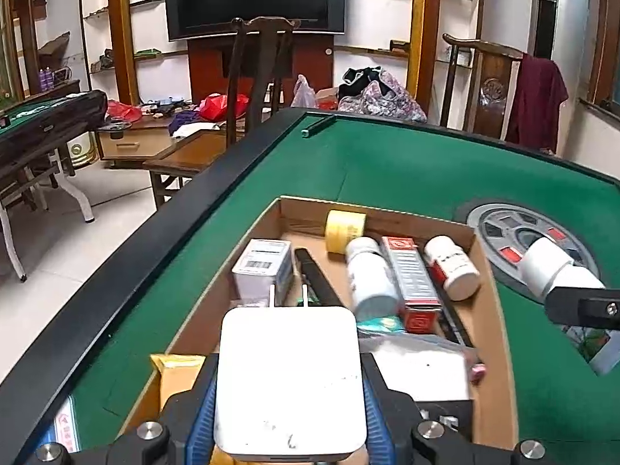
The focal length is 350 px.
Operator: the yellow tape roll at (344, 229), width
Use centimeters. A rough figure will do.
Robot: 3
Operator: Estimate how far from the lens the yellow tape roll at (344, 229) is. Use centimeters. A rough figure will do.
Robot: 30
Operator: What depth would a depth sensor at the camera report for the small white box at (263, 269) (centimeters)? A rough figure will do.
Robot: 25
Operator: What's the distance from my viewpoint to the red-and-grey carton at (410, 281) (centimeters)? A rough figure will do.
Robot: 25
Operator: Not the pixel distance, the real one: how far is the red-and-grey carton at (410, 281) from the cardboard tray at (500, 344) (centimeters)? A rough figure will do.
Robot: 8
Operator: How far does the camera sit from the flat white router at (290, 381) (centimeters)? A rough figure will do.
Robot: 10
Operator: Checking: how far is the cardboard tray at (500, 344) from my camera right now (centimeters)? A rough figure will do.
Robot: 20
